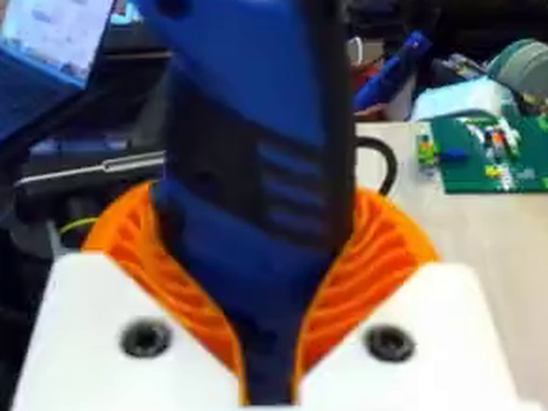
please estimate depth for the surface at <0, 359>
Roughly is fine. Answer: 14 inches.
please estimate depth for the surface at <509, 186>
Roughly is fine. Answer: 30 inches.
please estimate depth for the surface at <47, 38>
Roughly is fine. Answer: 43 inches.
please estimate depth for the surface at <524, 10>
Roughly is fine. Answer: 86 inches.
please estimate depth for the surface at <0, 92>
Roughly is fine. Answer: 42 inches.
